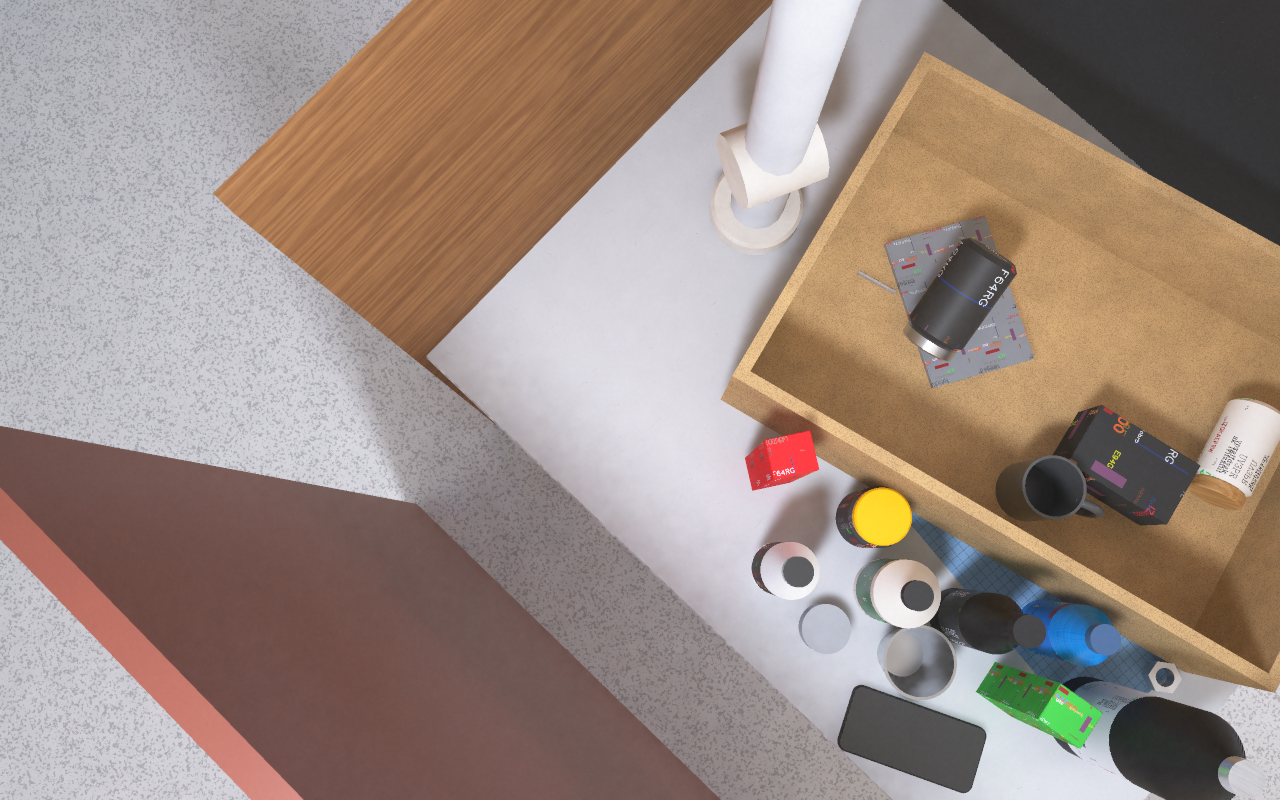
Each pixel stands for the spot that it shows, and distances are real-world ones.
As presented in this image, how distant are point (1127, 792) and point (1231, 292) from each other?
1.857 feet

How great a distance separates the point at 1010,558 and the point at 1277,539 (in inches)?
11.16

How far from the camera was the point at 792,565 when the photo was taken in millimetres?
1006

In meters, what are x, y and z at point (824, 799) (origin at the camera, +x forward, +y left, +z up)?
(1.822, -0.324, -0.701)

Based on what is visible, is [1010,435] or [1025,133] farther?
[1010,435]

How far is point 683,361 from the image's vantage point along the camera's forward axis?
1.22 metres

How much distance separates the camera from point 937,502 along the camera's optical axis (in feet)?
3.46

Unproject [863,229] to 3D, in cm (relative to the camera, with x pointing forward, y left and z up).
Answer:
(123.2, -26.5, 20.2)

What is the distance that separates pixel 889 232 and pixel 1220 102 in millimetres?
379

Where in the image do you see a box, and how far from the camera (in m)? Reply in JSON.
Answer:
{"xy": [781, 460], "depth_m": 0.991}

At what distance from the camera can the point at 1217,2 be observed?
104.5 cm

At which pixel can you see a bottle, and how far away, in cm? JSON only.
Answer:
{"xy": [986, 621], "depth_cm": 100.6}

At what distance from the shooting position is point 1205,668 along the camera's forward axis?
1.07m

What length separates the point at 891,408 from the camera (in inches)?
47.33

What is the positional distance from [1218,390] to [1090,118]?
386 mm

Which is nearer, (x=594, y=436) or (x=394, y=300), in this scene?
(x=394, y=300)

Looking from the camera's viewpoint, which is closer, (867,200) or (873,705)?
(873,705)

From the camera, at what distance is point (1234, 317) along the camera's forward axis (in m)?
1.21

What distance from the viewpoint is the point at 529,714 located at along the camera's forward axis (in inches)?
46.97
